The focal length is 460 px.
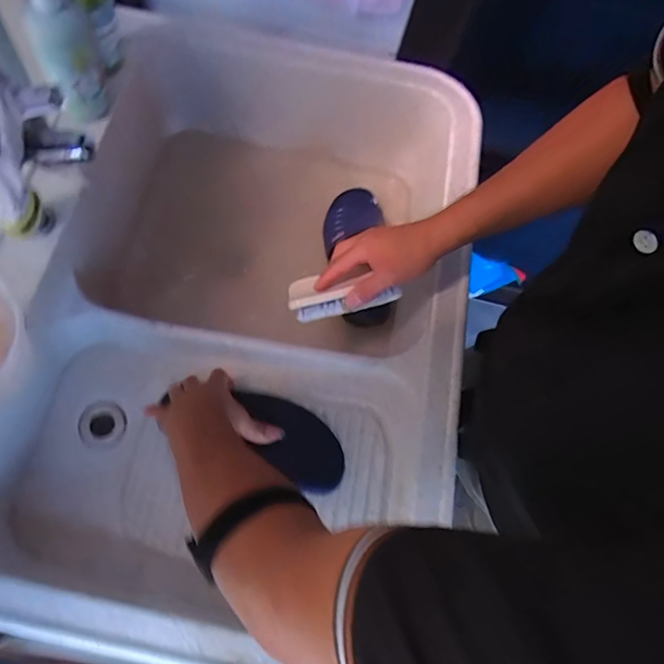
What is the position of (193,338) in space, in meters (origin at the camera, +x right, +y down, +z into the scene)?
(-0.188, 0.010, 0.602)

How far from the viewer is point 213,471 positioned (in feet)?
1.02

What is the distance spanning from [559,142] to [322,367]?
334 millimetres

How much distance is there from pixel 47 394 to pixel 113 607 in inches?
11.76

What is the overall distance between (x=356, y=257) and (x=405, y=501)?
0.921 feet

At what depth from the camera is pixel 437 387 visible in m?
0.57

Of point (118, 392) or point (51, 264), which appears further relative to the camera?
point (118, 392)

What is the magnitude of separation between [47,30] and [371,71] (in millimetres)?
444

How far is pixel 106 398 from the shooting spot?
60.7cm

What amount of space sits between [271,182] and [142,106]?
9.36 inches

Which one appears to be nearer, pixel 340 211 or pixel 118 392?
pixel 118 392

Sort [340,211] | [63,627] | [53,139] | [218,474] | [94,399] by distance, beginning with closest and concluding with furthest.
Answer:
[218,474], [63,627], [53,139], [94,399], [340,211]

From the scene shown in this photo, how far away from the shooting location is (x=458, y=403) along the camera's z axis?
1.835 feet

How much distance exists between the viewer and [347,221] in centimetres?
79.1

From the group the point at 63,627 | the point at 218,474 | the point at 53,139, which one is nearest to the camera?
the point at 218,474

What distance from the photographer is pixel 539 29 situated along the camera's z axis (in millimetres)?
1571

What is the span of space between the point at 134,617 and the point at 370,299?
1.365 ft

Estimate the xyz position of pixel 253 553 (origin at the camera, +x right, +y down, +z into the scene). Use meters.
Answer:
(-0.048, 0.134, 0.263)

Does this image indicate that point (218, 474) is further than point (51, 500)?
No

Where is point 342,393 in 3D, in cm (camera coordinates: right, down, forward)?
(0.9, 8.1, 58.8)

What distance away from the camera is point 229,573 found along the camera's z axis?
0.27 metres

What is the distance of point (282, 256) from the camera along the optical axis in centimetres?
90.7

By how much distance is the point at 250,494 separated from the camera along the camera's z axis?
0.29m
